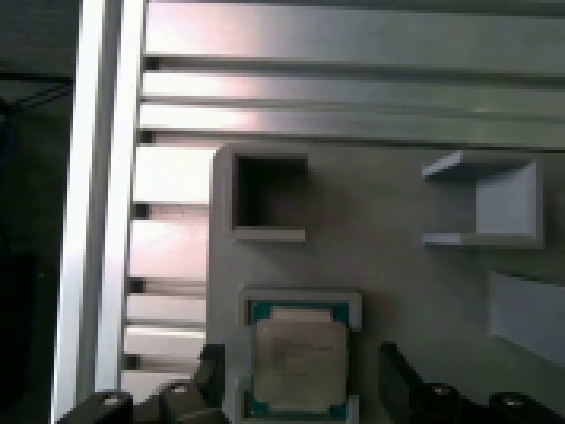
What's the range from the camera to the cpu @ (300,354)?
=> approx. 15.9 cm
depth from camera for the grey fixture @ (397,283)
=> approx. 17.5 cm
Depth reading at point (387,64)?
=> approx. 18.6 cm
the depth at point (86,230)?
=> approx. 18.7 cm
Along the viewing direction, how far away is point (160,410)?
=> approx. 9.6 cm
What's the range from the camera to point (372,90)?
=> approx. 18.7 cm
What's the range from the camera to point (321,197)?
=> approx. 17.8 cm
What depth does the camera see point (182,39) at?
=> approx. 19.0 cm
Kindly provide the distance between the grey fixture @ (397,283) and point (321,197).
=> approx. 5.7 cm
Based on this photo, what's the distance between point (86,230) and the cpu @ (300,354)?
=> approx. 12.9 cm
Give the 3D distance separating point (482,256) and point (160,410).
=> approx. 16.0 cm
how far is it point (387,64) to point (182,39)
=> approx. 11.2 cm
